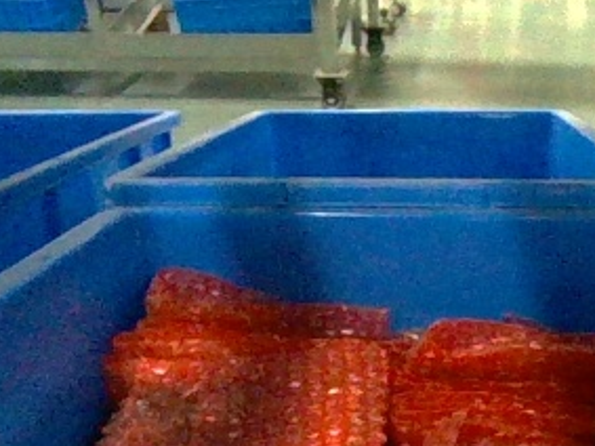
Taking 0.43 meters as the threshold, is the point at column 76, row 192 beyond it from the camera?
yes
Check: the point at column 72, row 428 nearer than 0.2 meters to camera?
no
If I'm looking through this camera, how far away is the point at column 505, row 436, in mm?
387 millimeters, roughly.
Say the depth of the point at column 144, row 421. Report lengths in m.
Roughly 0.41 meters.
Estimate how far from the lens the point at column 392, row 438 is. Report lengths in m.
It's about 0.39 meters away.
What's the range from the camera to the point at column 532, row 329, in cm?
43 centimeters or so.
